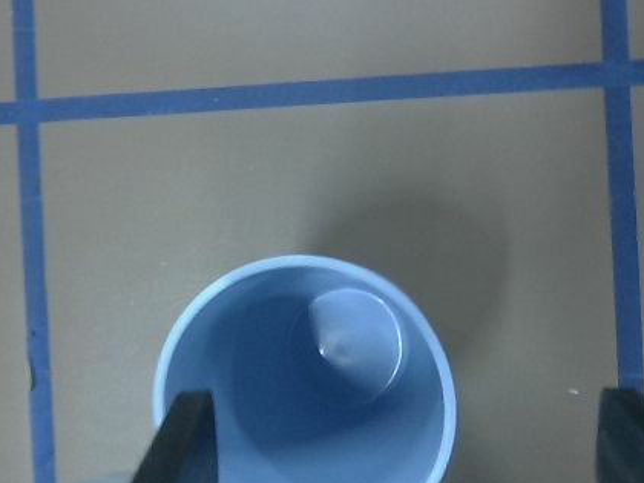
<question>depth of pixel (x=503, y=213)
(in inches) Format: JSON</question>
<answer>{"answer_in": 11.7}</answer>
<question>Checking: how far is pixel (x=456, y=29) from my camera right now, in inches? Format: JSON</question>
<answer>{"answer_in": 11.8}</answer>
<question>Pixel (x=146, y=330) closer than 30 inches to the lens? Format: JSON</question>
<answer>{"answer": true}</answer>
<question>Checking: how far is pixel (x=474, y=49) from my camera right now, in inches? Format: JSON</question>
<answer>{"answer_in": 11.7}</answer>
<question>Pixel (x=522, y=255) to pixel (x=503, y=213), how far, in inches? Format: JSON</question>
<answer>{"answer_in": 0.8}</answer>
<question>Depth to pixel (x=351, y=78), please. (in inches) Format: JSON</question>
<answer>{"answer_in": 12.0}</answer>
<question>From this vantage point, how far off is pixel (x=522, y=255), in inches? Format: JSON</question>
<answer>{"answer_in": 11.7}</answer>
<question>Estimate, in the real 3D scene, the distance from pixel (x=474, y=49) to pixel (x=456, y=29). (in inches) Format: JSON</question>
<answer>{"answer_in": 0.5}</answer>
